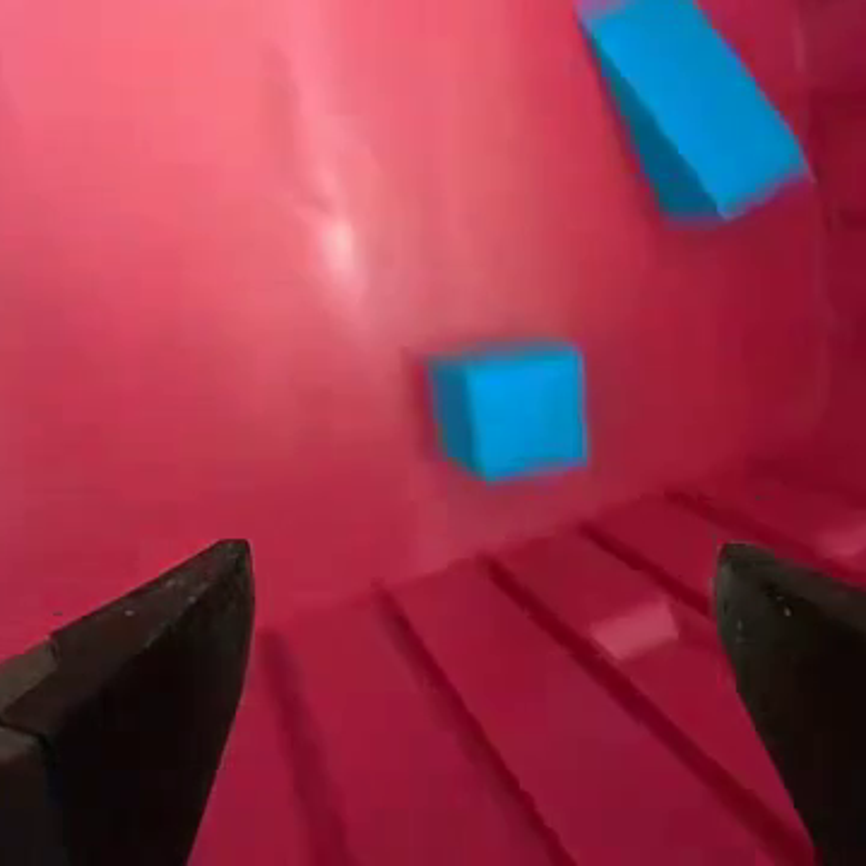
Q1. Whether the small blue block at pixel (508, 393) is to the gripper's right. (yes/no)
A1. Yes

